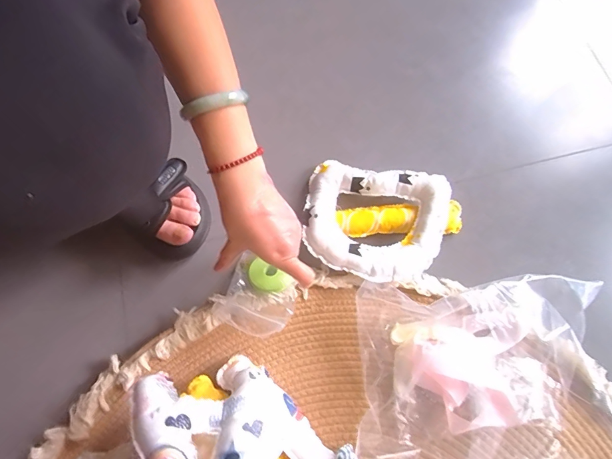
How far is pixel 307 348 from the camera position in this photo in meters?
0.499

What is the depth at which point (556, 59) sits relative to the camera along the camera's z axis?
746mm

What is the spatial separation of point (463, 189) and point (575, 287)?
19.9 centimetres

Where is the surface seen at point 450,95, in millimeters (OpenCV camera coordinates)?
(245, -227, 668)

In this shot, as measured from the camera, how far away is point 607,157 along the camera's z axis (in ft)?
2.012

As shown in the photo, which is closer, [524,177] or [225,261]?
[225,261]

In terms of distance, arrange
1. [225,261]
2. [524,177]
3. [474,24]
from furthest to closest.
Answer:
1. [474,24]
2. [524,177]
3. [225,261]

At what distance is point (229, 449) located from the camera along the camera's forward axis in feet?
1.102

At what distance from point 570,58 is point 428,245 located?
0.521 metres

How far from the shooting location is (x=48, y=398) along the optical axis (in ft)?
1.596

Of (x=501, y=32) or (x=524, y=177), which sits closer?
(x=524, y=177)

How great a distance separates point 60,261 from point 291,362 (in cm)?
34.7

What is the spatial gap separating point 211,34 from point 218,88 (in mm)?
50

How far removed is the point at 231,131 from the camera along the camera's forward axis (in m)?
0.385

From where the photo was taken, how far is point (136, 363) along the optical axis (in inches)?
18.81

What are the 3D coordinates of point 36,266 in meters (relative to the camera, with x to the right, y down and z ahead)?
(-0.374, 0.051, 0.547)

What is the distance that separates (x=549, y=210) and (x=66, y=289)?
27.40 inches

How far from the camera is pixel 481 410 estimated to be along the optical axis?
43.0cm

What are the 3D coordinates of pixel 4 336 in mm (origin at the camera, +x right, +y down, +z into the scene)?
(-404, 143, 529)

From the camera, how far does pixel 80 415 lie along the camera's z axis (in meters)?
0.464

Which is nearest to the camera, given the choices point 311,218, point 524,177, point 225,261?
point 225,261

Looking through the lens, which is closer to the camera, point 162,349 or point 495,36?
point 162,349

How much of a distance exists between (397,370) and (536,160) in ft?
1.294
